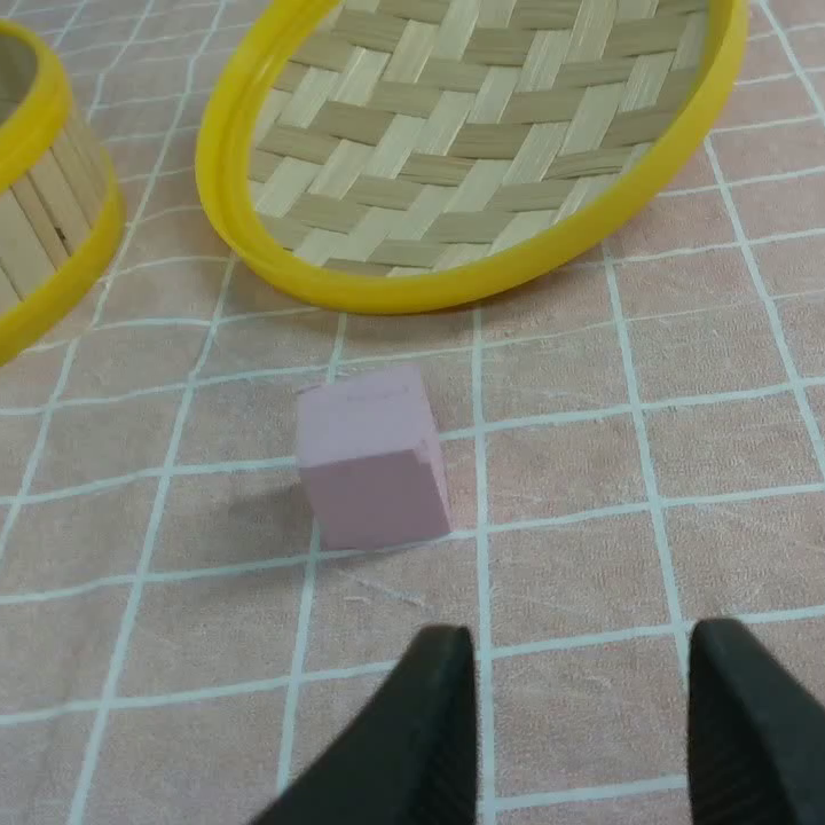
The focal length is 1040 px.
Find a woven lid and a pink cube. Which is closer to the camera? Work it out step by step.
Woven lid: pixel (466, 139), depth ≈ 41.2 cm
Pink cube: pixel (370, 457), depth ≈ 26.4 cm
Depths: 26.4 < 41.2
Answer: pink cube
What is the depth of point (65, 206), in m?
0.393
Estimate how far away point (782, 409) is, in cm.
30.3
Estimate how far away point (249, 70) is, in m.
0.453
